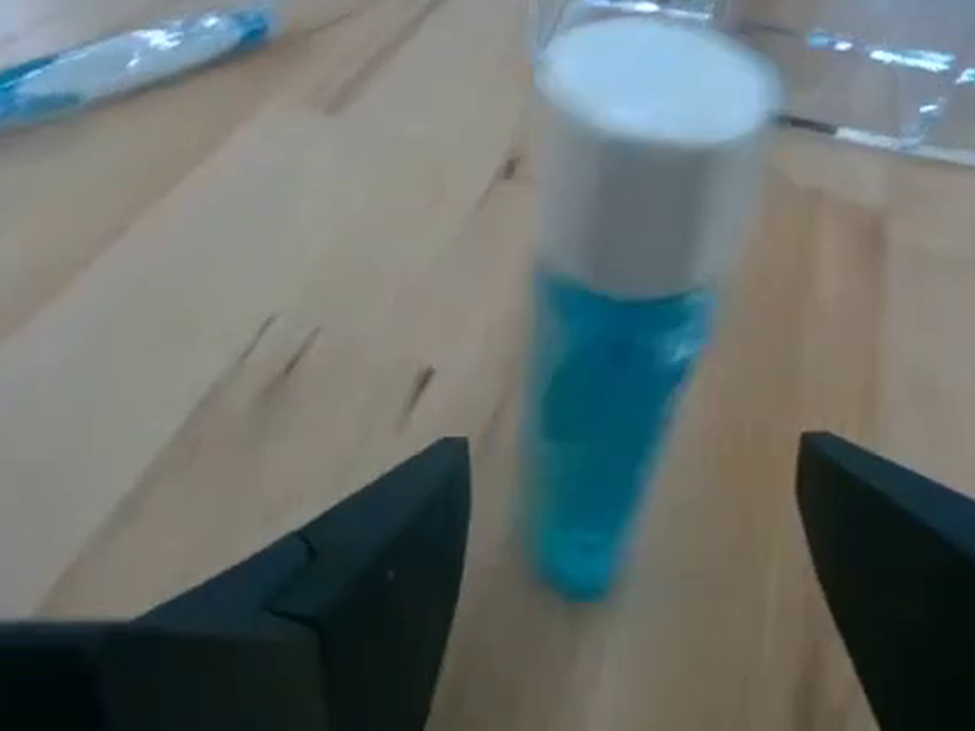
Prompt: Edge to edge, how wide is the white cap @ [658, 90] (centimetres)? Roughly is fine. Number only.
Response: 2

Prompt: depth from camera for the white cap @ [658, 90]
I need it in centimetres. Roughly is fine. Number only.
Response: 7

